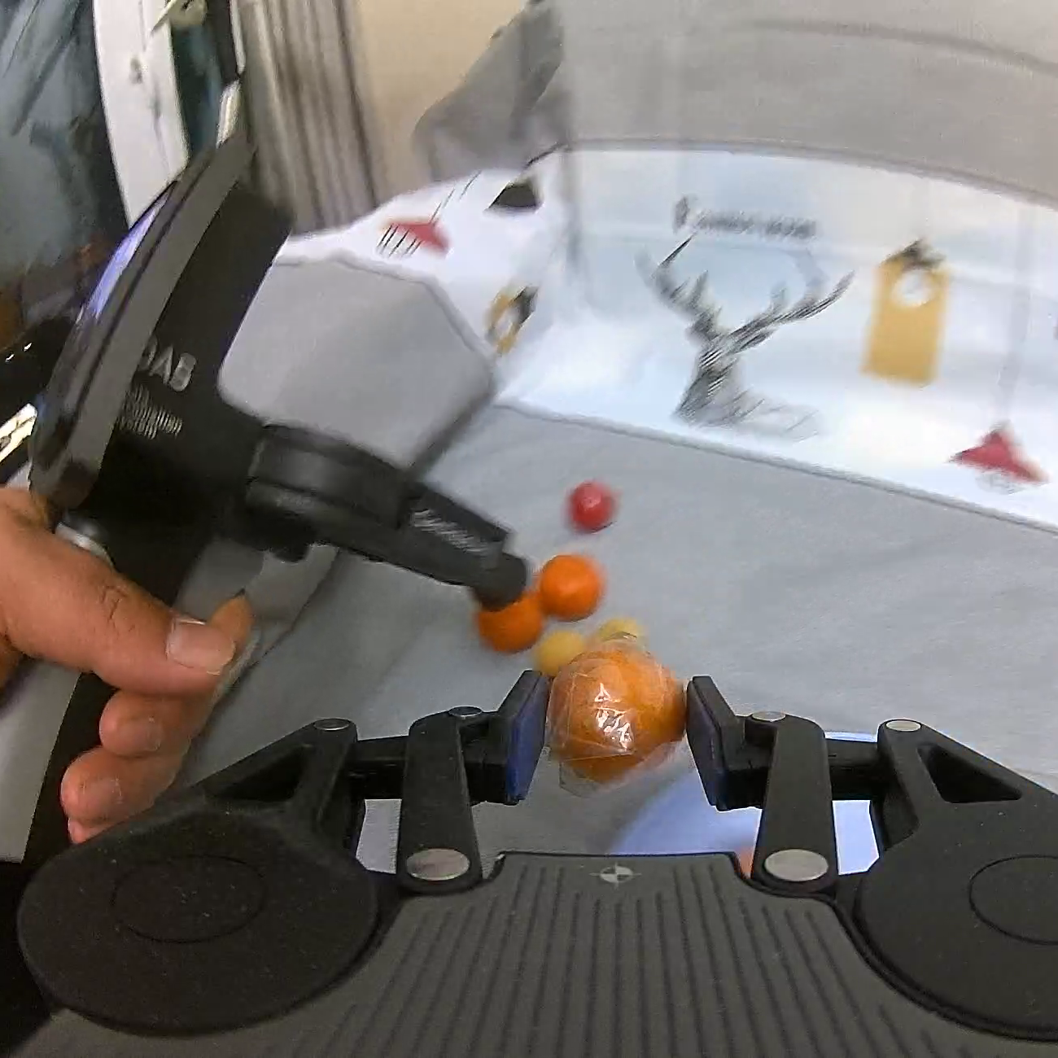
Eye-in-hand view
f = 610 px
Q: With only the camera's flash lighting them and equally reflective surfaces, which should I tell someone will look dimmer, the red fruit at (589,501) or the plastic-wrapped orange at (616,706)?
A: The red fruit.
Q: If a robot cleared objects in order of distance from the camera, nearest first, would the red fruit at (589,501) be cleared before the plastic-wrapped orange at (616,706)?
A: No.
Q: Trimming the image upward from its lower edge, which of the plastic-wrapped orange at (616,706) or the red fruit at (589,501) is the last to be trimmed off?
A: The red fruit.
